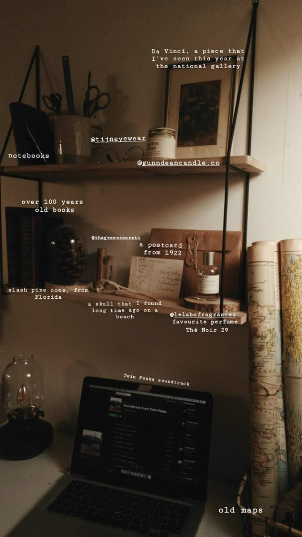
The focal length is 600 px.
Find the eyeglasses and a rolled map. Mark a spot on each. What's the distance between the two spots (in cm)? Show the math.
Eyeglasses: pixel (117, 158), depth ≈ 160.4 cm
Rolled map: pixel (279, 369), depth ≈ 136.4 cm
Offset across the image ≈ 65.0 cm
Depth offset = 160.4 - 136.4 = 24.0 cm
Straight-line distance = √(offset across the image² + depth offset²) = √(65.0² + 24.0²) = 69.3 cm
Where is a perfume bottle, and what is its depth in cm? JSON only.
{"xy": [208, 279], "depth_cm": 141.2}
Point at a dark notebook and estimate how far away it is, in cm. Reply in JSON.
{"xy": [31, 135], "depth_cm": 157.7}
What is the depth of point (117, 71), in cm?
162.3
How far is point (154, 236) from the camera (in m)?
1.59
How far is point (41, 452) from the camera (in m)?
1.67
